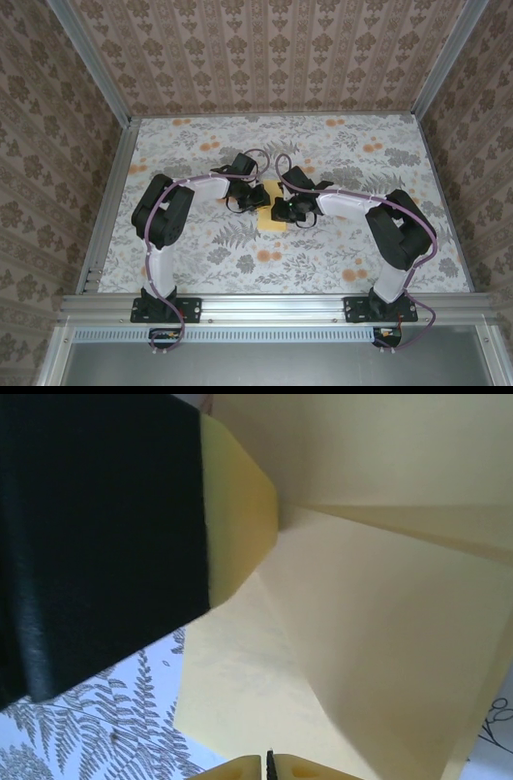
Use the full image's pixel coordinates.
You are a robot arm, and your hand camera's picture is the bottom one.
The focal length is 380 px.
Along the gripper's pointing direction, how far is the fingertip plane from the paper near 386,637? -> 0.021m in the pointing direction.
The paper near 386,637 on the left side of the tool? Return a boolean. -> False
